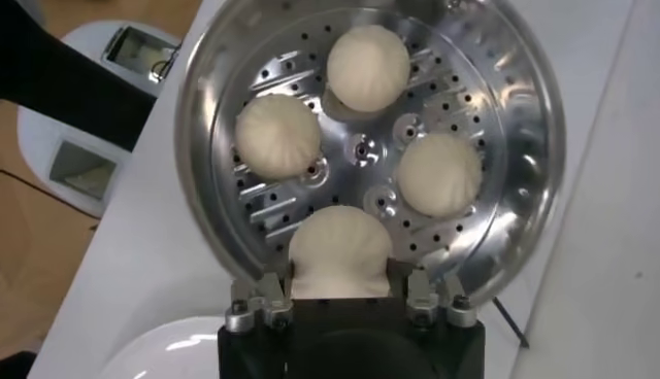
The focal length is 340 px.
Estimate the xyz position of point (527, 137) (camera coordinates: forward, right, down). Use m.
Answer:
(0.288, 0.167, -0.050)

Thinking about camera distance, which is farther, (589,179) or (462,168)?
(589,179)

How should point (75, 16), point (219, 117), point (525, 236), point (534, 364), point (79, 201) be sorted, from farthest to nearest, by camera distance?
point (75, 16), point (79, 201), point (534, 364), point (219, 117), point (525, 236)

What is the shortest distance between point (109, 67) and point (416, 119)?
39.45 inches

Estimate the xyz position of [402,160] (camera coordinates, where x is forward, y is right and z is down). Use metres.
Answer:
(0.315, 0.065, -0.033)

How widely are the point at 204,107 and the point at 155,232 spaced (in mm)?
251

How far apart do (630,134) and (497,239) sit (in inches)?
14.65

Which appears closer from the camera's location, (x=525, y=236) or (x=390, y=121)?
(x=525, y=236)

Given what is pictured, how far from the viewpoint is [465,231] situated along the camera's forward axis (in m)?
0.318

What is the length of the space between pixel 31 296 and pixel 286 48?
140.4 cm

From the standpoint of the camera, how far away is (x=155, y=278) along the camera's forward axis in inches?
17.69

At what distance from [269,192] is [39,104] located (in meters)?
0.742

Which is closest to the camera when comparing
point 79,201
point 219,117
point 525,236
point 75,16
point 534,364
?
point 525,236

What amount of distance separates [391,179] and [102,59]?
103.5 centimetres

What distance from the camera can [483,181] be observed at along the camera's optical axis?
0.316 meters

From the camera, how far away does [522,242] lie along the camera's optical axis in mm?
268

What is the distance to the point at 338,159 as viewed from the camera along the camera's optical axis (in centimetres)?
32.3

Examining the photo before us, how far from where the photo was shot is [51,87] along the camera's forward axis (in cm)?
72.3

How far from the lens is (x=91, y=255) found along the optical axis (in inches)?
17.61

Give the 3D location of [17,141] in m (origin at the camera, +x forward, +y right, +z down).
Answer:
(1.213, -1.137, -0.194)

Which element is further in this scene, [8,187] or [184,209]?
[8,187]

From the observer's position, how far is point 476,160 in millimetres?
295

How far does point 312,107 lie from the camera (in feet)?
1.072
